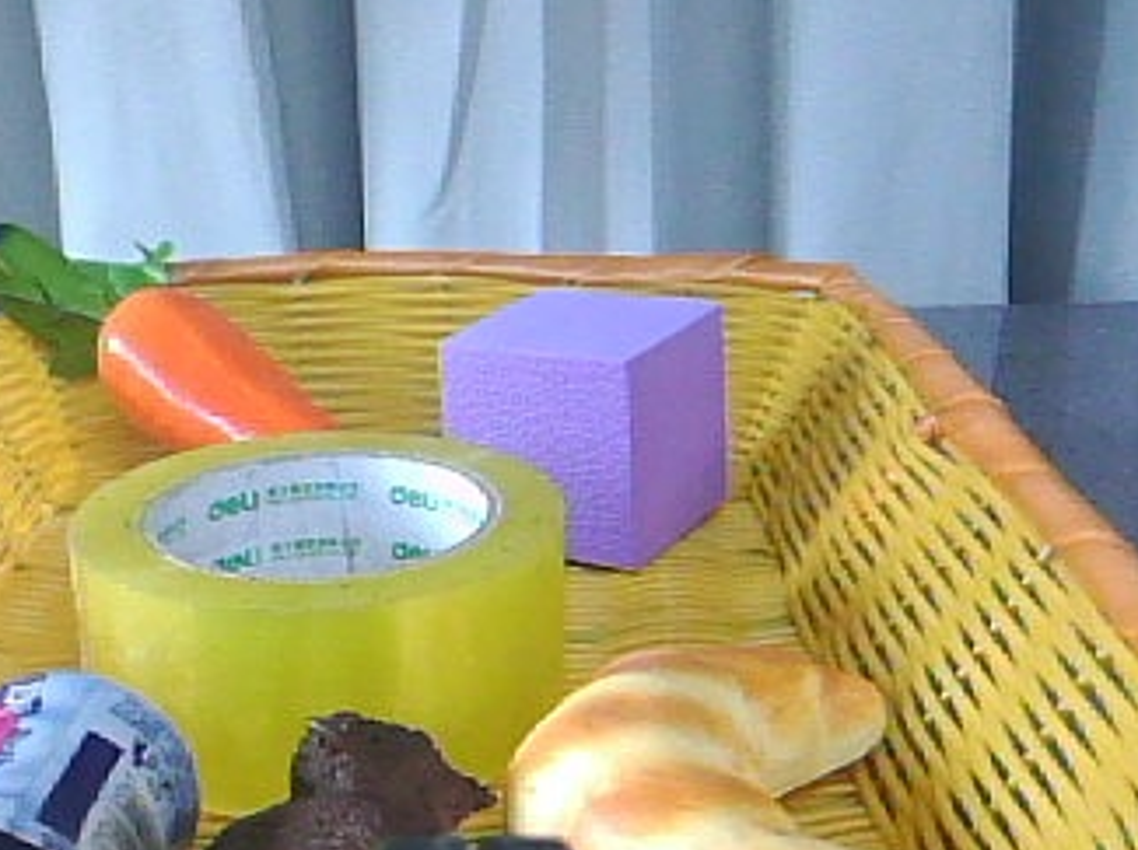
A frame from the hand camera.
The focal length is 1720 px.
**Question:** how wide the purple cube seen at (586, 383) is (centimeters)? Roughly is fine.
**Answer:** Close to 8 cm.

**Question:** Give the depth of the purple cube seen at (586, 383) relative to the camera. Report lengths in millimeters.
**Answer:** About 452 mm.

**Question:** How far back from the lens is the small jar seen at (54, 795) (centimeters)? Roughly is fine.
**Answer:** It's roughly 28 cm from the lens.

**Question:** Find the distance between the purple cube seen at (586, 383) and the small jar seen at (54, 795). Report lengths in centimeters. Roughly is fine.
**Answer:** Estimated: 21 cm.

